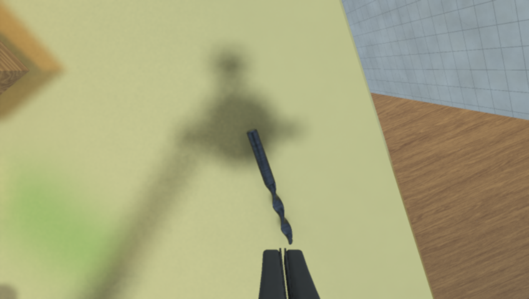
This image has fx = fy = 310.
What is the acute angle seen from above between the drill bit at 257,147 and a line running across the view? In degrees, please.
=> 72°
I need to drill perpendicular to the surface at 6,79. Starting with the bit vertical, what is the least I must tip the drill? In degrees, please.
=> 90°
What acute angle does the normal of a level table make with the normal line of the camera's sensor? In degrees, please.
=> 16°
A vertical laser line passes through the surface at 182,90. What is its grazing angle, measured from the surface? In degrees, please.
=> 90°
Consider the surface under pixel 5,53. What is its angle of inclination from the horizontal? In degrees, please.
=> 90°
